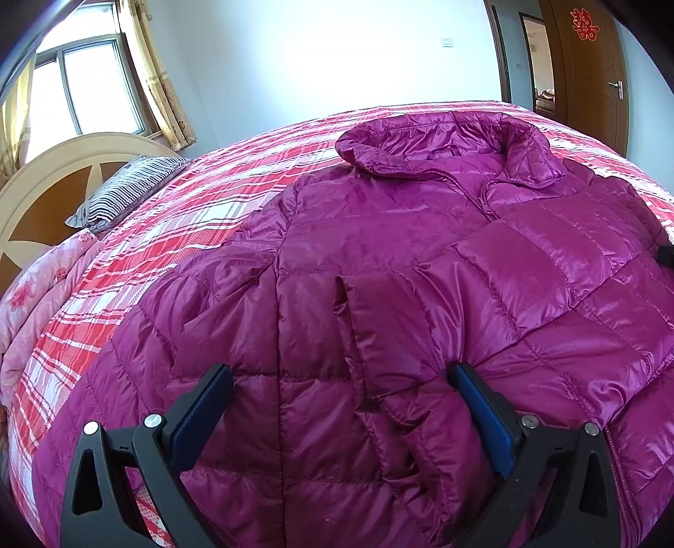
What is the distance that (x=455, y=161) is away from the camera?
0.782 feet

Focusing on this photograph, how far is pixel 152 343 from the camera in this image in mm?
139

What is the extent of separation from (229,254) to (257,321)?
0.081 metres

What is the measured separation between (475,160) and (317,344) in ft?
0.852

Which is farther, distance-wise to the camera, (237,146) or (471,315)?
(237,146)

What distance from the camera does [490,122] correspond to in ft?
0.718

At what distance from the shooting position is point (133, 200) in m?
0.724

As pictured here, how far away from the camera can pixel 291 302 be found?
128 mm

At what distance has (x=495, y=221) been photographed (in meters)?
0.150

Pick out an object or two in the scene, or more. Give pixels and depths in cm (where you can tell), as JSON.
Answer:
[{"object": "curtained window", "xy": [93, 84]}, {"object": "striped pillow", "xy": [127, 190], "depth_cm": 70.8}, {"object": "magenta quilted puffer jacket", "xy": [379, 261], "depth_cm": 14.1}, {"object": "pink floral quilt", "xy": [38, 295]}, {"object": "cream headboard", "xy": [51, 169]}]

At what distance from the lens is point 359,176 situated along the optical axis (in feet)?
0.714

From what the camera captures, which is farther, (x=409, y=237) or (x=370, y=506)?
(x=409, y=237)

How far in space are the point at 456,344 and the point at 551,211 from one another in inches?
6.03

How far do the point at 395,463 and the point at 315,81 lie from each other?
220.3cm

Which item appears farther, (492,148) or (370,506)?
(492,148)

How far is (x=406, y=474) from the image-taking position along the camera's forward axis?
76 millimetres

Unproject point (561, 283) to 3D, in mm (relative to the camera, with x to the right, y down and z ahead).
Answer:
(115, -4, 98)

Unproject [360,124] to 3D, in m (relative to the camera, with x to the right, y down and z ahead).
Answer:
(0.023, -0.179, 0.240)
